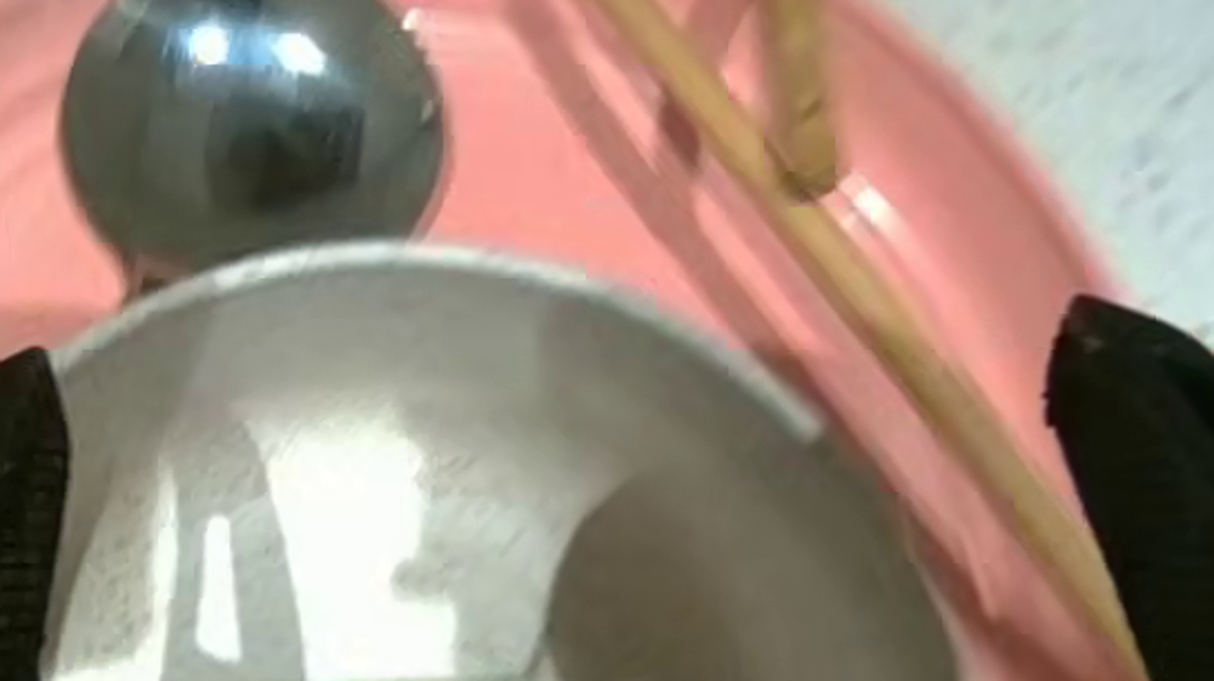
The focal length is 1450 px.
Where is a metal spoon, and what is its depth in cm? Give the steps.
Position in the image: (250, 119)
Edge pixels: (60, 143), (427, 70)
Size in the image = sqrt((427 - 60)^2 + (143 - 70)^2) = 374 px
Real size: about 5.1 cm
Depth = focal length * real size / size in the image = 1450 * 5.1 / 374 = 19.8 cm
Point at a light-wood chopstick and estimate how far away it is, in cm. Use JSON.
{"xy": [952, 408], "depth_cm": 19.0}
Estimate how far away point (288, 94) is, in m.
0.191
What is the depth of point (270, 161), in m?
0.191
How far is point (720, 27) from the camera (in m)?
0.217
